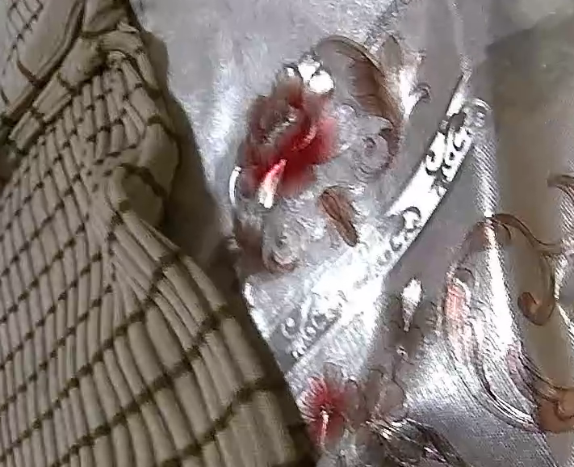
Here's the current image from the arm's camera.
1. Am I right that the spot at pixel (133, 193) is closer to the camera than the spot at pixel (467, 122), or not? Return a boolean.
False
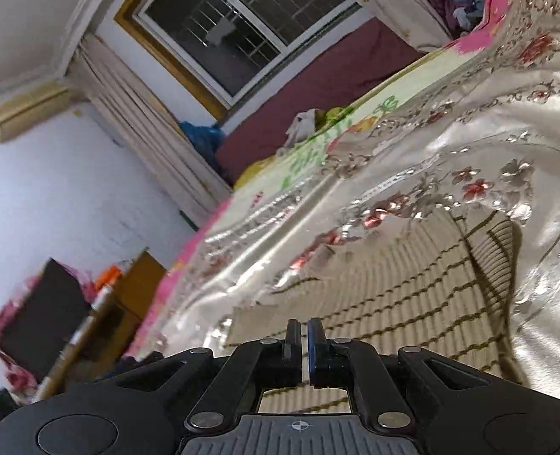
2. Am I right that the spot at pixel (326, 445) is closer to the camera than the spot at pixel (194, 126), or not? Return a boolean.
True
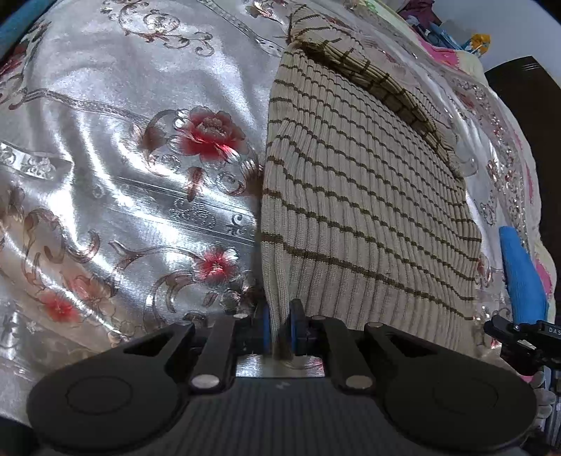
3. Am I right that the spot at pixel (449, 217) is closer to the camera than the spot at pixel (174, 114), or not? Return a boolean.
False
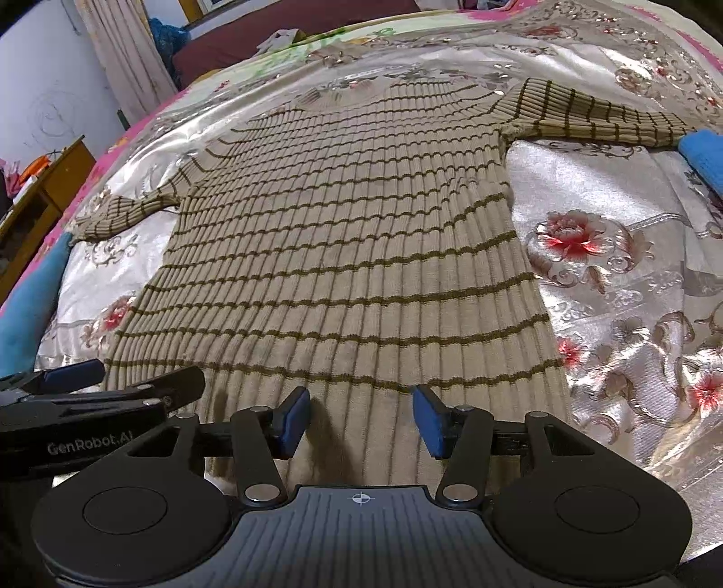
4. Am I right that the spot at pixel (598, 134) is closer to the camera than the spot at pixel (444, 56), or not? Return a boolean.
True
